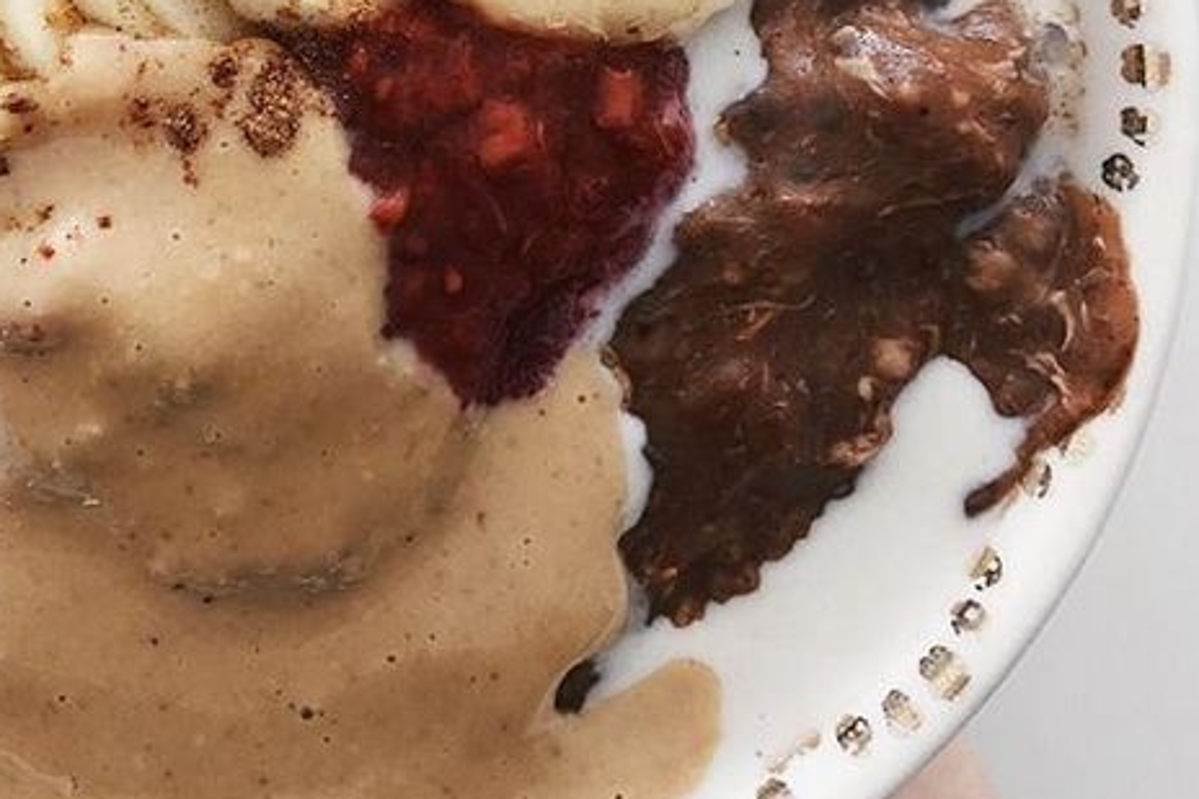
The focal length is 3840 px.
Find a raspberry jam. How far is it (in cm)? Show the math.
Pixel: (505, 182)
Edge pixels: (474, 16), (541, 383)
Apparent span = sqrt((541 - 474)^2 + (383 - 16)^2) = 373 px
True span: about 3.0 cm
Distance = focal length * true span / apparent span = 3840 * 3.0 / 373 = 30.9 cm
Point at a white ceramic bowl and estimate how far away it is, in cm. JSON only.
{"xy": [854, 601], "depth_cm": 31.9}
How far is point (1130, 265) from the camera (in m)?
0.313
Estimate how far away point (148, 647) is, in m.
0.312
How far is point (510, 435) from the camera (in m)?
0.311
